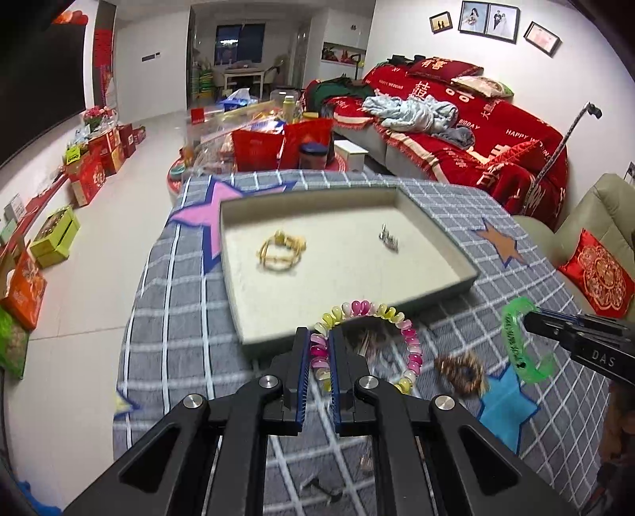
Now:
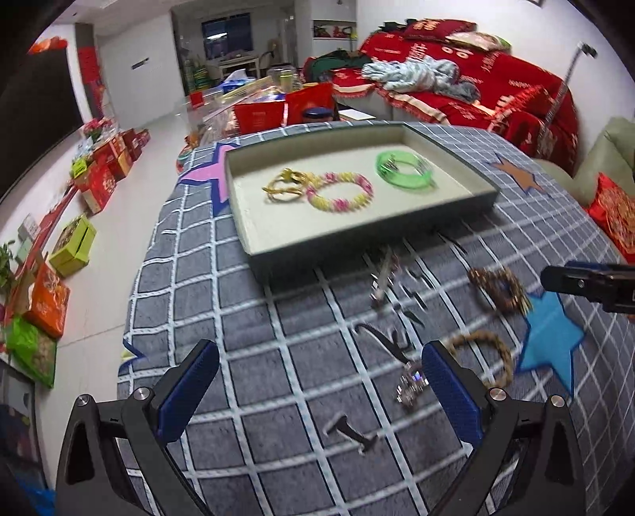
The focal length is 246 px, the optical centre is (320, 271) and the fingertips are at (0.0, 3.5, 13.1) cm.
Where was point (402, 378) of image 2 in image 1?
[365, 450]
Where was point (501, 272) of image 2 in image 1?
[465, 358]
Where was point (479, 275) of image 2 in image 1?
[444, 365]
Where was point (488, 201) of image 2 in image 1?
[467, 284]
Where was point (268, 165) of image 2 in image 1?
[261, 219]
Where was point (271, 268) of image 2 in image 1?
[259, 348]
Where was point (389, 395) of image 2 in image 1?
[355, 462]
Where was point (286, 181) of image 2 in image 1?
[278, 246]
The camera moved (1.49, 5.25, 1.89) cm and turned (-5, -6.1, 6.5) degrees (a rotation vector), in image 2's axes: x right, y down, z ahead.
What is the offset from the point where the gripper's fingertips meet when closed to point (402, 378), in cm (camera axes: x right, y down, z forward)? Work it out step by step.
In image 1: (365, 450)
Lens distortion: too large to triangulate
Depth ~ 14.2 cm
Right of the camera ~ 5.3 cm
Down from the camera ~ 6.9 cm
Offset = (right, down, depth) - fingertips = (5.3, 6.9, 14.2) - (0.0, 3.5, 13.1) = (5.3, 3.4, 1.1) cm
Between the fingers? no
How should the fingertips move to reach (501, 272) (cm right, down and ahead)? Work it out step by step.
In image 1: (465, 358)
Lens distortion: too large to triangulate
Depth ~ 17.4 cm
Right of the camera ~ 16.0 cm
Down from the camera ~ 0.0 cm
Offset = (right, down, depth) - fingertips = (16.0, 0.0, 17.4) - (0.0, 3.5, 13.1) = (16.0, -3.5, 4.3) cm
Between the fingers? no
